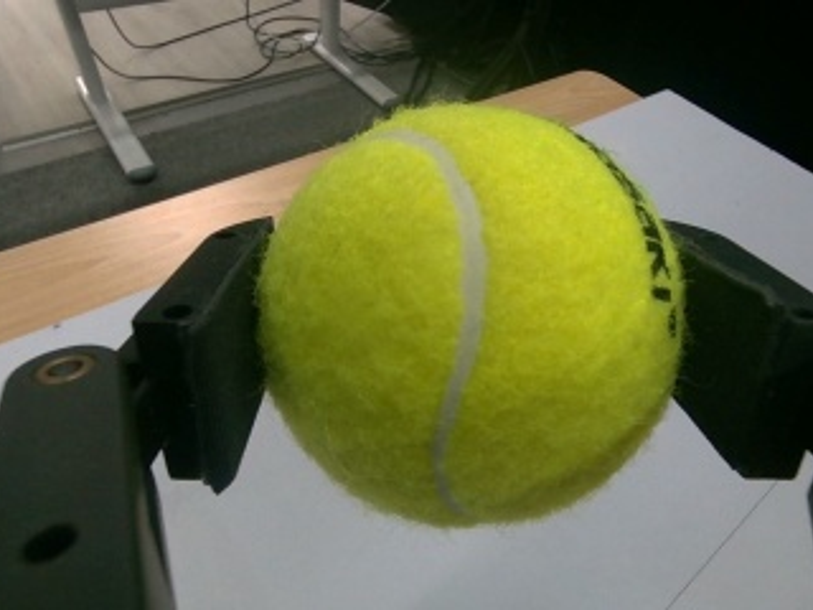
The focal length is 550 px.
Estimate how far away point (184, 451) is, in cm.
8.2
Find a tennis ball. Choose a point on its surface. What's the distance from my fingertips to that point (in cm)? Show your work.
Where the fingertips would meet: at (448, 281), depth ≈ 10.8 cm
Tennis ball: at (471, 285), depth ≈ 7.4 cm
Forward = object depth - fingertip depth = 7.4 - 10.8 = -3.4 cm
Right of the fingertips ≈ 0.2 cm
Down from the fingertips ≈ 0.2 cm
Straight-line distance = sqrt(forward^2 + right^2 + down^2) = sqrt((-3.4)^2 + 0.2^2 + 0.2^2) = 3.4 cm
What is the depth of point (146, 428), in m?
0.076
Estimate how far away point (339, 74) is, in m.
1.946
